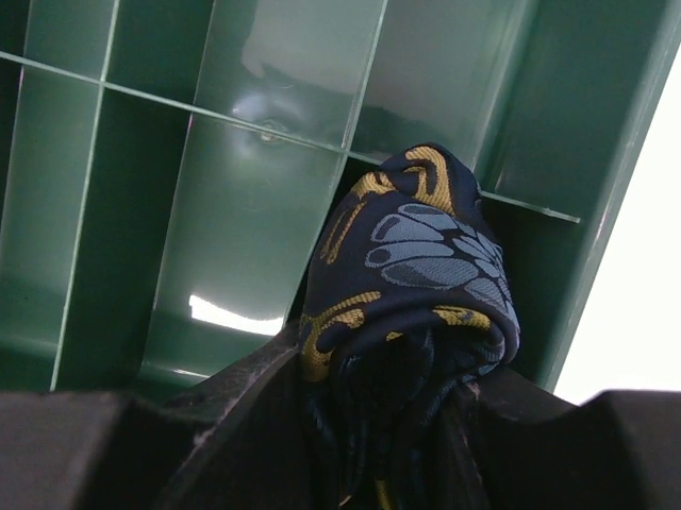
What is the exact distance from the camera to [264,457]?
62 millimetres

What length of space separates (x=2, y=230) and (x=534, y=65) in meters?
0.204

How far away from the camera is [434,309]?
3.03 inches

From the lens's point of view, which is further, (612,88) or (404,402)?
(612,88)

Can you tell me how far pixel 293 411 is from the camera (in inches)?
3.19

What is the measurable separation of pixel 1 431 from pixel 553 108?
0.477 feet

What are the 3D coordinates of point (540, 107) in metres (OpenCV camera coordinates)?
(0.065, -0.048, 0.144)

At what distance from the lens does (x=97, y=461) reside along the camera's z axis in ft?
0.105

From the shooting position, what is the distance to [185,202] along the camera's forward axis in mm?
178

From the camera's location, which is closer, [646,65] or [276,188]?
[646,65]

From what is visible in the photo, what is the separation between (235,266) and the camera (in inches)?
7.32

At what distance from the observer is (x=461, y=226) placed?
92mm

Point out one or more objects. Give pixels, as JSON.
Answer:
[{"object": "rolled tie", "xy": [409, 260]}]

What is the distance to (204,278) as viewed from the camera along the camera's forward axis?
18.6 cm

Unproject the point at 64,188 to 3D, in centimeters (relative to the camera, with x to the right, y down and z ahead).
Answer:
(-10.2, -2.5, 17.9)

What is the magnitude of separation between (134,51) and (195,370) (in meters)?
0.124

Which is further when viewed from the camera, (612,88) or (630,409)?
(612,88)

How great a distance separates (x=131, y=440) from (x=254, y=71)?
0.156m
